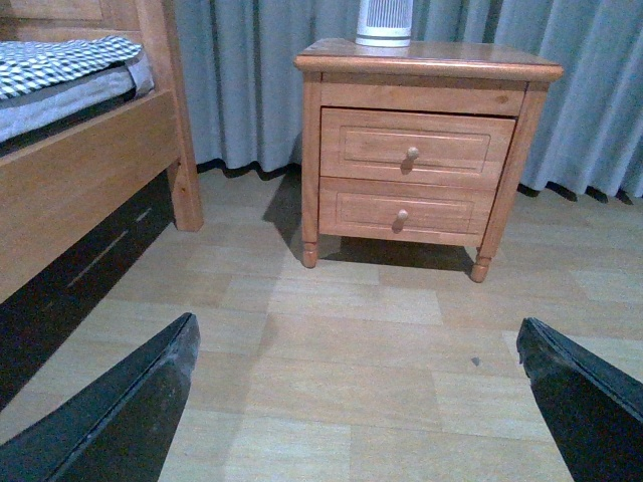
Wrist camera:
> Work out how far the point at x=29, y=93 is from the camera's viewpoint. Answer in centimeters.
56.0 cm
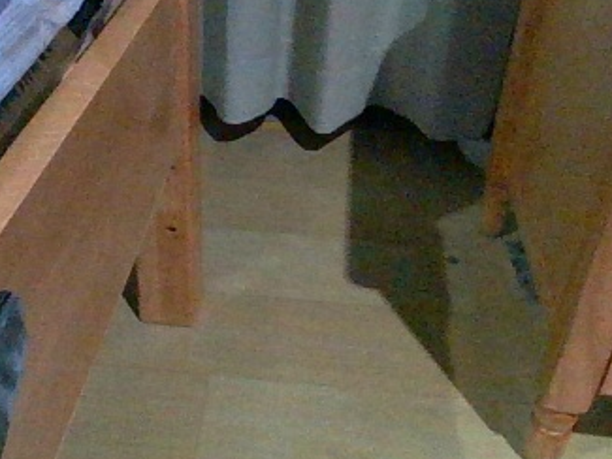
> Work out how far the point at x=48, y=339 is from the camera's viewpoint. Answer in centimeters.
34.2 cm
